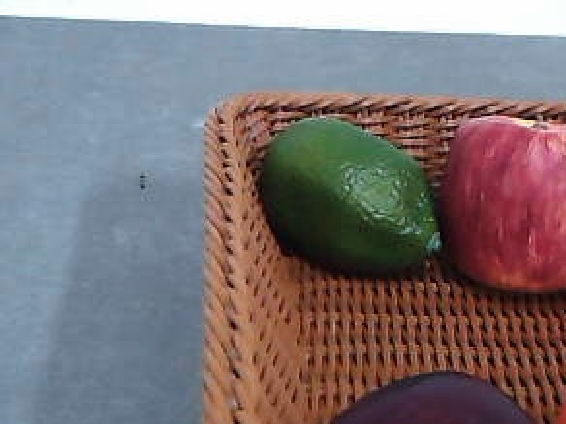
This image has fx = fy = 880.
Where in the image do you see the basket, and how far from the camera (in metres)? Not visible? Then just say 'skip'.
<235, 333>, 0.242m
